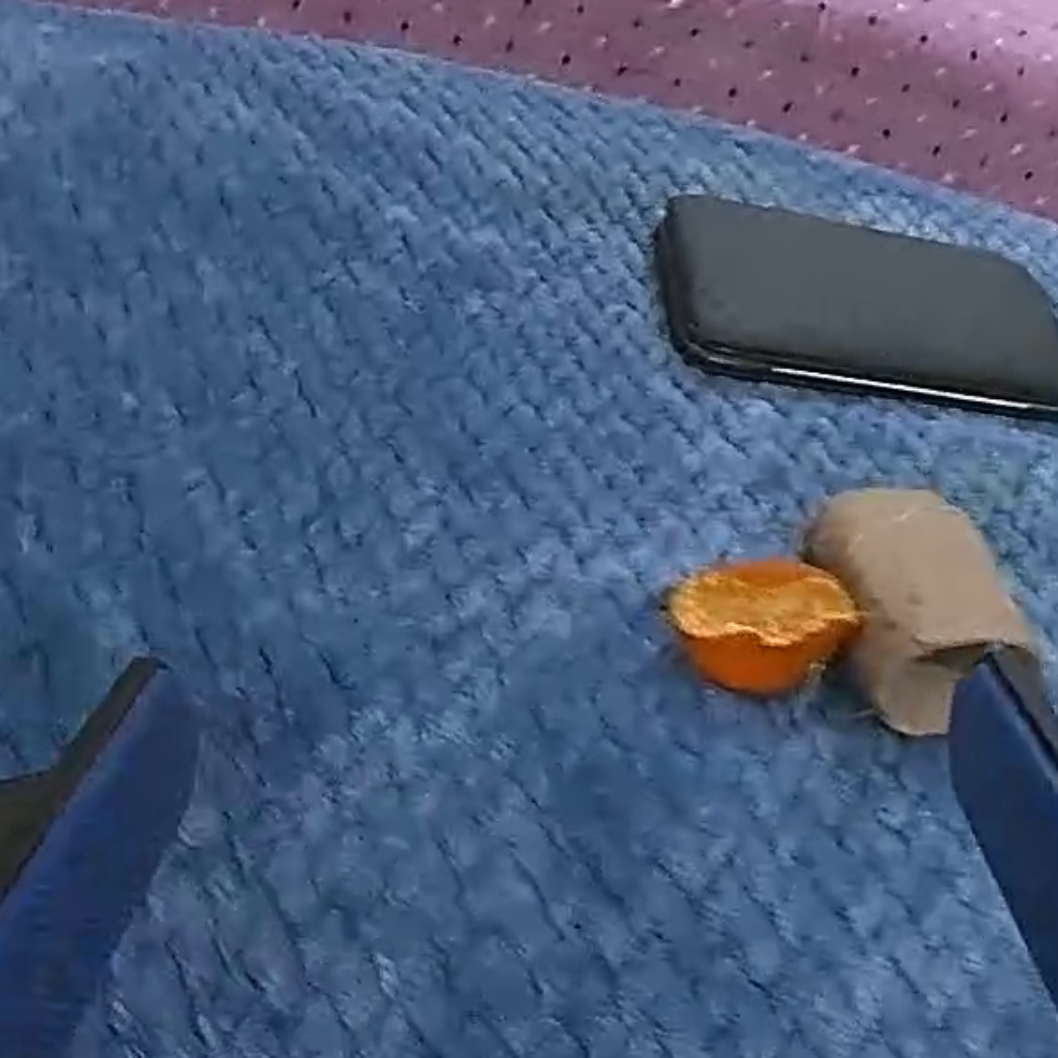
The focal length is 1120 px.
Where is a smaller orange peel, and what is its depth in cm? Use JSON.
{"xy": [762, 630], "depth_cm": 23.5}
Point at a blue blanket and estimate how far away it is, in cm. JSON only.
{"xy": [571, 1028], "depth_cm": 17.1}
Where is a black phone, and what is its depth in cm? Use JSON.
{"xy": [771, 297], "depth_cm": 35.2}
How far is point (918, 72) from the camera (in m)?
0.95
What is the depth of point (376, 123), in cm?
39.3
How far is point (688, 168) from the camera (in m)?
0.42
